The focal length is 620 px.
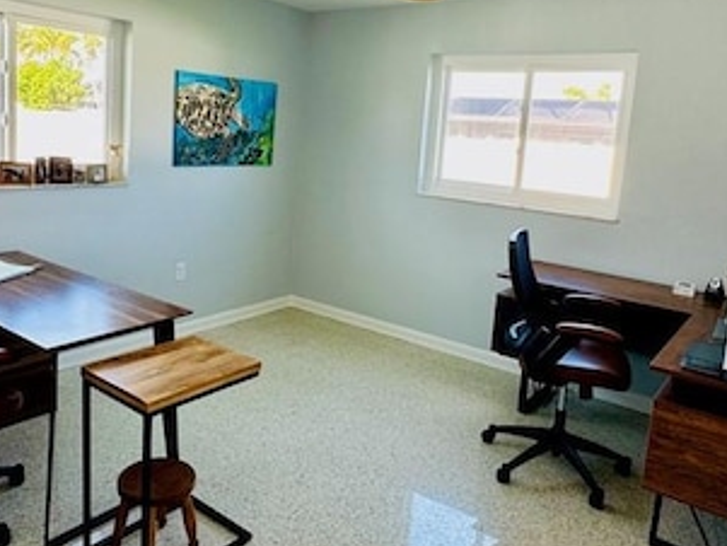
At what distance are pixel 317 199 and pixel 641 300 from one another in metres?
2.55

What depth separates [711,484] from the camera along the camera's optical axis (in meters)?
2.34

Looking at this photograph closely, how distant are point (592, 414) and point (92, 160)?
130 inches

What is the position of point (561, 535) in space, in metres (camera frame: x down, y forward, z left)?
(1.01, 2.61, -0.77)

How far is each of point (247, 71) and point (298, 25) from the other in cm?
66

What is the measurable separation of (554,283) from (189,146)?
97.2 inches

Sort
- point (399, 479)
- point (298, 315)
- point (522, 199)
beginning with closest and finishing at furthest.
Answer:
point (399, 479)
point (522, 199)
point (298, 315)

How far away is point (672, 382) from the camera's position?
8.19ft

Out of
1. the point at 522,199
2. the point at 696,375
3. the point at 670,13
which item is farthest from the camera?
the point at 522,199

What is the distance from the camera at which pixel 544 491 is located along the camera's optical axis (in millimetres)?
2894

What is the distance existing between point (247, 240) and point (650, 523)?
124 inches

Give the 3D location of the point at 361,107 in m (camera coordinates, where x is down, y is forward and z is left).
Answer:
(-1.27, 4.60, 0.03)

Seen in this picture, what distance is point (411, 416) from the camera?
349cm

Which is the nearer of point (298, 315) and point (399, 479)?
point (399, 479)

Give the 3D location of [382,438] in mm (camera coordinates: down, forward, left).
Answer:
(809, 3225, -84)

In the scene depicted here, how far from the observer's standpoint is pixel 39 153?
336cm

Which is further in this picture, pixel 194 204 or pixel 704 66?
pixel 194 204

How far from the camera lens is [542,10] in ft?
12.4

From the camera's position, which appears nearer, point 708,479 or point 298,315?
point 708,479

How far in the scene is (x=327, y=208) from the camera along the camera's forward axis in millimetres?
4939

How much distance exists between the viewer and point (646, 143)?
3.59 meters

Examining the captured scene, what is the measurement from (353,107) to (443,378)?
2087 millimetres

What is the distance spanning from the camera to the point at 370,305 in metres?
4.84
